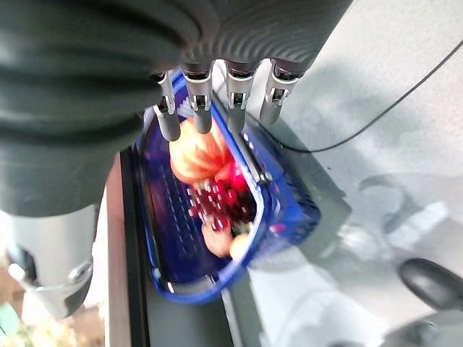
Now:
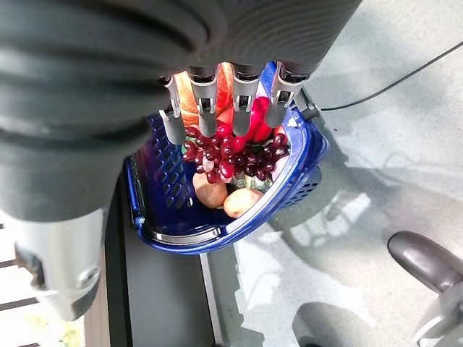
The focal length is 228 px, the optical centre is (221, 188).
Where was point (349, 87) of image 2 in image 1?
[333, 129]
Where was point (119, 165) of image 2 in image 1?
on the gripper
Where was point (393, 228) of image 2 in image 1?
[401, 259]
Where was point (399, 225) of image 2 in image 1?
[406, 256]
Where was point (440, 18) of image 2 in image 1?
[406, 57]
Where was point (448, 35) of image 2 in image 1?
[416, 71]
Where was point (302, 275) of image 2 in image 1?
[321, 314]
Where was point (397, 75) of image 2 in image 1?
[374, 114]
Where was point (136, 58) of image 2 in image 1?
on the gripper
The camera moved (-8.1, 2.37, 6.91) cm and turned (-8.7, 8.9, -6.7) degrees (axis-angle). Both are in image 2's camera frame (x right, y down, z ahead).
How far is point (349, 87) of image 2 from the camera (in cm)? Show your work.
Match in image 1: (333, 129)
Lens distortion: small
Corrected for the turn = (333, 129) rotated by (8.7, -8.9, 6.7) degrees = (304, 107)
Disparity in x = 304 - 349 = -45 px
Pixels from centre = 304 - 221 = 83 px
Depth = (focal length * move right - pixels from centre * move ahead) / disparity = (228 * (-8.1) - 83 * 6.91) / (-45) = (-1846.8 - 573.53) / (-45) = -2420.33 / (-45) = 53.8 cm
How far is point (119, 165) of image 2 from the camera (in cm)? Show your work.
Match in image 1: it moves with the camera, so can't triangulate
Estimated depth: about 5.8 cm
